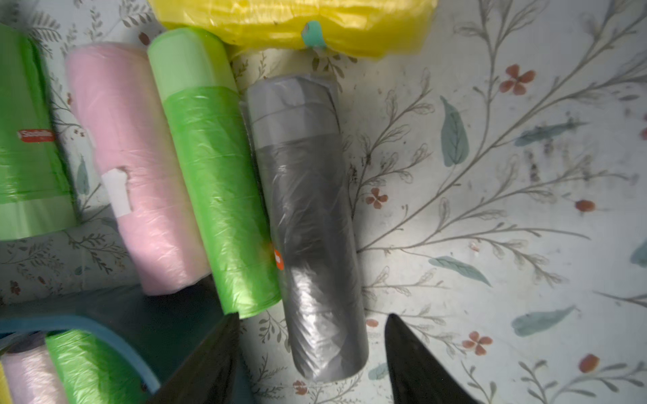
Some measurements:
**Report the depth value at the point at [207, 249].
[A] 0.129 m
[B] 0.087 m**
[A]

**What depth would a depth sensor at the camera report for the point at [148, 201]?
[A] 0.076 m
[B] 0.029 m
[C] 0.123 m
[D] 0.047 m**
[C]

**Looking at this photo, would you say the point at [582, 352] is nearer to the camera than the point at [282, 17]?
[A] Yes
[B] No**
[B]

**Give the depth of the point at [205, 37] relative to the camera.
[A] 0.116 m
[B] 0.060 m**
[A]

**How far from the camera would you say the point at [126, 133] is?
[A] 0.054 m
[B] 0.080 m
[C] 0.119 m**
[C]

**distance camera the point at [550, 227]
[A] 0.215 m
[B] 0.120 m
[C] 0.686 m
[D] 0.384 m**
[B]

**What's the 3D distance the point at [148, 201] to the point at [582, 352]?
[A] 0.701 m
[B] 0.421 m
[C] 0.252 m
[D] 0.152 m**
[C]

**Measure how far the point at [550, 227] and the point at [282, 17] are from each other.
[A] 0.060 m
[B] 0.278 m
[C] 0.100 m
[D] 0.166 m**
[D]

